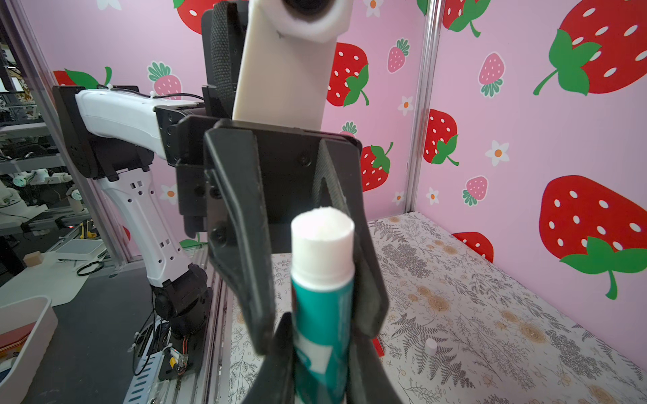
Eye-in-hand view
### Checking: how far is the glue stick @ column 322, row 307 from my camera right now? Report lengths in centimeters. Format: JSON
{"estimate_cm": 6.4}

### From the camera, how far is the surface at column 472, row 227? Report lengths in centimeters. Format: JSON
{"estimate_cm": 70.6}

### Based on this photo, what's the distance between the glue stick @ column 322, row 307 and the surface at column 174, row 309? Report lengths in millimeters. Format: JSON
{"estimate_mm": 502}

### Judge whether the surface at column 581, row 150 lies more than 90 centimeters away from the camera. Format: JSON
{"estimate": false}

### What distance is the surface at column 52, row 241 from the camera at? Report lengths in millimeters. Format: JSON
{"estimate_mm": 865}

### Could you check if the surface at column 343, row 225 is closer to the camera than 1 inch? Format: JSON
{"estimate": false}

